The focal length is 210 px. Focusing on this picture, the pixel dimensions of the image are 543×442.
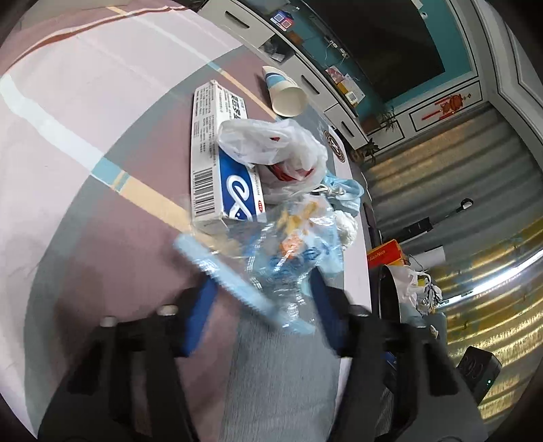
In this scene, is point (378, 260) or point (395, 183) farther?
point (395, 183)

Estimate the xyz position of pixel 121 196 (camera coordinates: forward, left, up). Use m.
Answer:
(0.099, 0.081, 0.013)

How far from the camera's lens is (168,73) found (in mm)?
153

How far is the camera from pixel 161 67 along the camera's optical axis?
0.148 meters

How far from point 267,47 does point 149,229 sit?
1798mm

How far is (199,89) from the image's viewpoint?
16.1 cm

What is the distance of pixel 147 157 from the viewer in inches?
4.65

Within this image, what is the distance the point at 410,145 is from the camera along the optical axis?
2.057 metres

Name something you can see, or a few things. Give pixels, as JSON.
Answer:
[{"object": "crinkled clear-blue plastic wrapper", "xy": [288, 251]}]

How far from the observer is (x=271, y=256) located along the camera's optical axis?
0.410ft

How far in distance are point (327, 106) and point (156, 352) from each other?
6.640ft

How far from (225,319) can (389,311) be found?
0.490m

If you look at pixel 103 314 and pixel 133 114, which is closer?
pixel 103 314

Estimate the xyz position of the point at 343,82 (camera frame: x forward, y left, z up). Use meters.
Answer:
(1.628, -0.799, 1.346)

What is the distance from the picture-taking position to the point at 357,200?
263mm

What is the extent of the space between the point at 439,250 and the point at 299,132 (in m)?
1.927

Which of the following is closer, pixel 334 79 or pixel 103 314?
pixel 103 314

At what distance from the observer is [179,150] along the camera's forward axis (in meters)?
0.138
